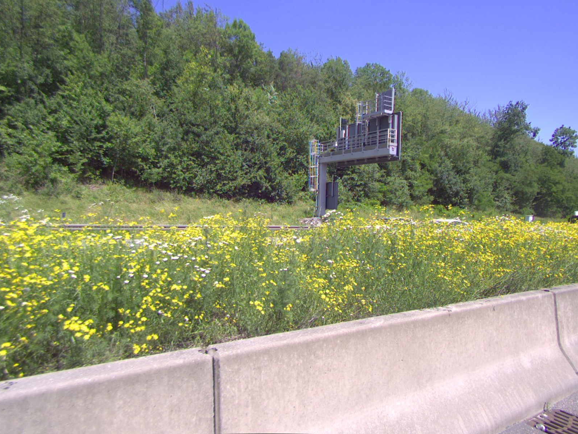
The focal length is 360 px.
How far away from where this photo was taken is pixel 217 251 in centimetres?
286

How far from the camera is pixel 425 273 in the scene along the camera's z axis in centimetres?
302

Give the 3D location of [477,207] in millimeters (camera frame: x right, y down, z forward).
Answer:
(30586, -1457, 59660)

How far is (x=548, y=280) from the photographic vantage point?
153 inches

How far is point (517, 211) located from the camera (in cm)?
6982

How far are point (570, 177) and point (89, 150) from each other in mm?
95622

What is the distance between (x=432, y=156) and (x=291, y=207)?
37318 mm

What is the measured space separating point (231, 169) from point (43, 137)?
15609mm

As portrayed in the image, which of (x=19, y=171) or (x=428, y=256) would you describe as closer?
(x=428, y=256)

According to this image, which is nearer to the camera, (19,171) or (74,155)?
(19,171)

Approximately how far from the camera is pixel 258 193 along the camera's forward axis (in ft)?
118

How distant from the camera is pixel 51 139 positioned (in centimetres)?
2796

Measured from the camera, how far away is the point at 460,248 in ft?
10.7

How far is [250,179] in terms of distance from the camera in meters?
34.5

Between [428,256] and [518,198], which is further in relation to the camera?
[518,198]

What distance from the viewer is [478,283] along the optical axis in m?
3.11

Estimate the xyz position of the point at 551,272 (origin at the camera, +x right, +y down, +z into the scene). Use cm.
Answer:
(276, 56, 392)

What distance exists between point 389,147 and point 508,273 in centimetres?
2396

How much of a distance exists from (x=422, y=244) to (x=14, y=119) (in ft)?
115

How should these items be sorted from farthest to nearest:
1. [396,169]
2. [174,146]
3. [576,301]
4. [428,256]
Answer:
[396,169]
[174,146]
[576,301]
[428,256]

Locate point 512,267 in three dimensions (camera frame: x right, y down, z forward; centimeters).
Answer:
(210, 46, 348)

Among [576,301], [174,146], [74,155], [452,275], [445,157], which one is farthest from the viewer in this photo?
[445,157]

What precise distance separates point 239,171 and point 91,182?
12582mm
